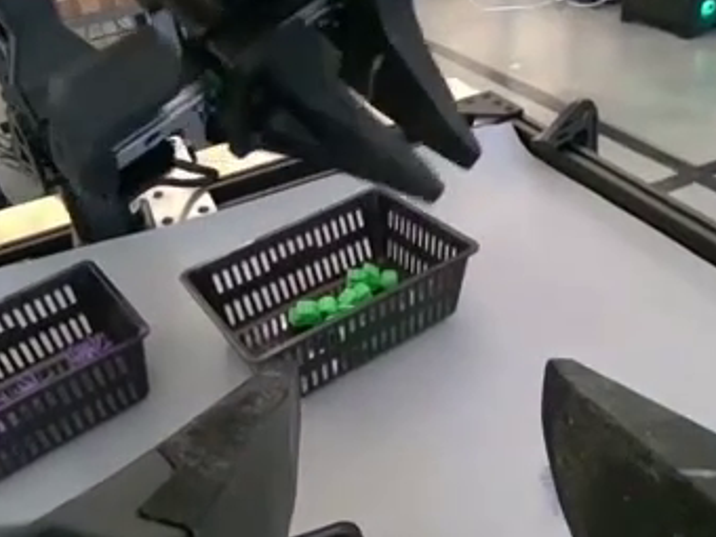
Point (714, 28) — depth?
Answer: Roughly 3.215 m
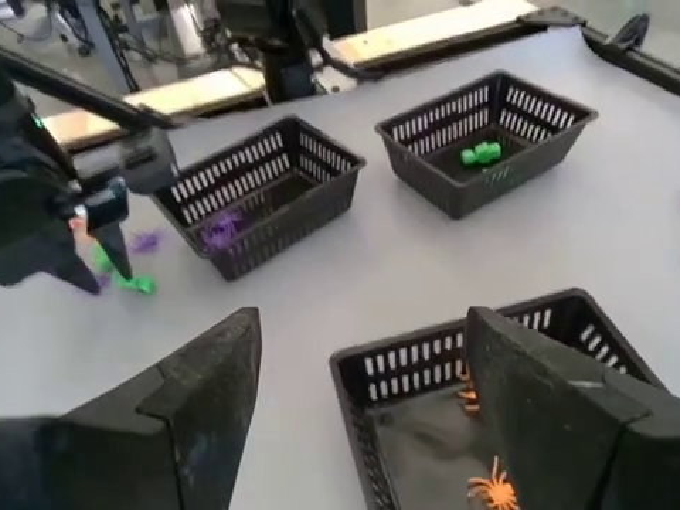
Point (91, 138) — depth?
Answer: Roughly 0.523 m
